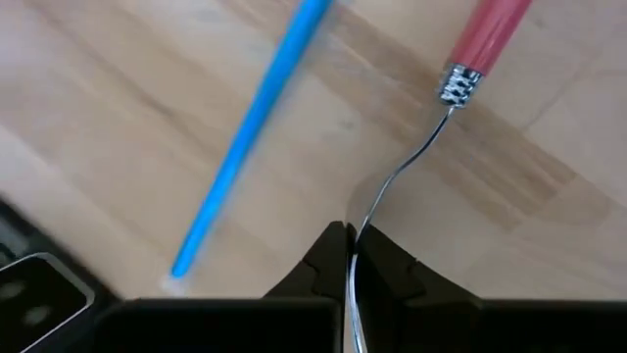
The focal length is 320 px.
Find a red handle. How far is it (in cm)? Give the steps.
Pixel: (497, 15)
Edges: (470, 19), (507, 40)
Span in pixels = √((507 - 470)² + (40 - 19)²) = 43 px
True span ≈ 1.1 cm
Depth = focal length × true span / span in pixels = 320 × 1.1 / 43 = 8.2 cm
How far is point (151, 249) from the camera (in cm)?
15.9
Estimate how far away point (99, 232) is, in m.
0.168
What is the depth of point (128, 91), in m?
0.135
